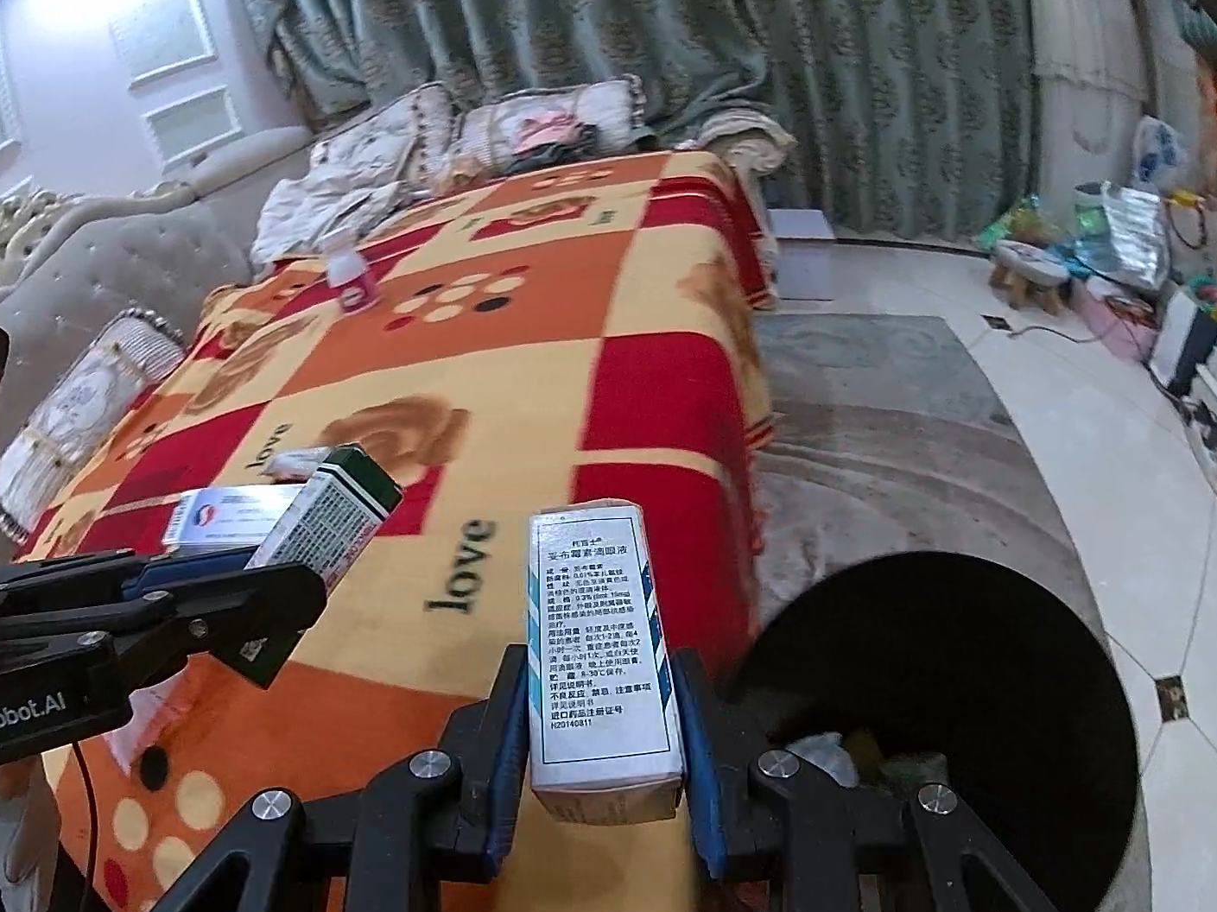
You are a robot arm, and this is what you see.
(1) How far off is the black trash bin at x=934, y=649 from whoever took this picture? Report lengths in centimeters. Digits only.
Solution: 23.9
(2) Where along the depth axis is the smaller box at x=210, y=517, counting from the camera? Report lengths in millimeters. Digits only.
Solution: 271
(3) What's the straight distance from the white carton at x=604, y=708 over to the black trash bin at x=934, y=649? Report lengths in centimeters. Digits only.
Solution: 23.5
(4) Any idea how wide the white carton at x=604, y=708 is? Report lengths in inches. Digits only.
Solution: 1.1
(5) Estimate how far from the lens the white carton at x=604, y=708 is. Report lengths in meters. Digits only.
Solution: 0.093
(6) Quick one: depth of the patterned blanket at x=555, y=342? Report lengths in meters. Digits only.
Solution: 0.371
